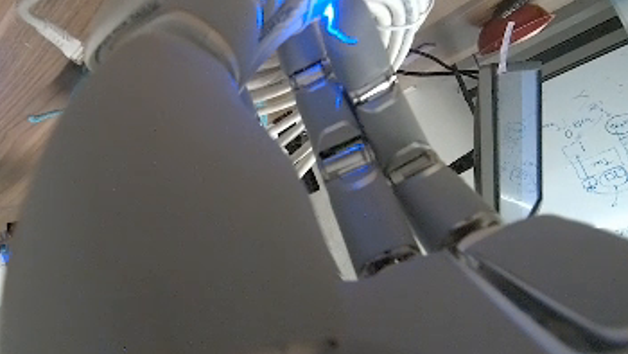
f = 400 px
The actual distance between the spot at <551, 8> and the spot at <546, 17> is close to 184 mm.
Of the spot at <85, 11> and the spot at <435, 38>, the camera is farther from the spot at <435, 38>.
The spot at <618, 180> lies at roughly 1967 mm from the camera.
The range from the camera to the spot at <607, 166> is 1976 mm.
